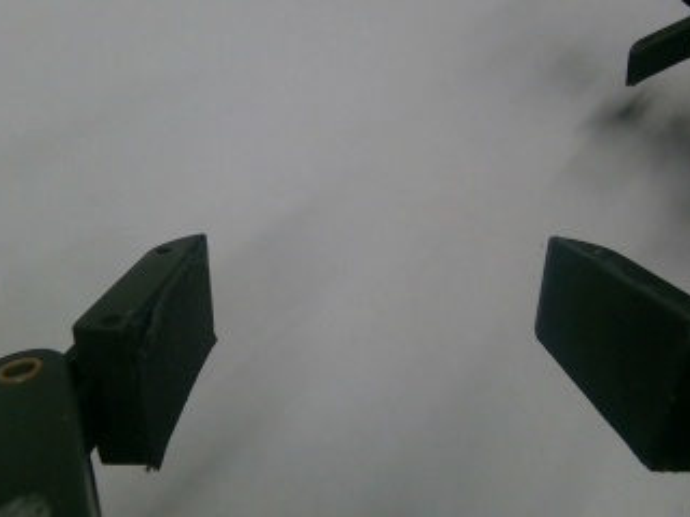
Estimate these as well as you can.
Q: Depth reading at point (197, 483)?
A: approx. 14.3 cm
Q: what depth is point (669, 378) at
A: approx. 7.3 cm
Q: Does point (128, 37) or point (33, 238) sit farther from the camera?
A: point (128, 37)
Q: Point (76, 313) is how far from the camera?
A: approx. 15.2 cm
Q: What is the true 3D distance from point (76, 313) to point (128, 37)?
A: approx. 13.2 cm
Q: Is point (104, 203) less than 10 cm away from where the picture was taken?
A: no
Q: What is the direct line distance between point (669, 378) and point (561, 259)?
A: approx. 3.0 cm
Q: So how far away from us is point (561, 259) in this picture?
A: approx. 9.6 cm
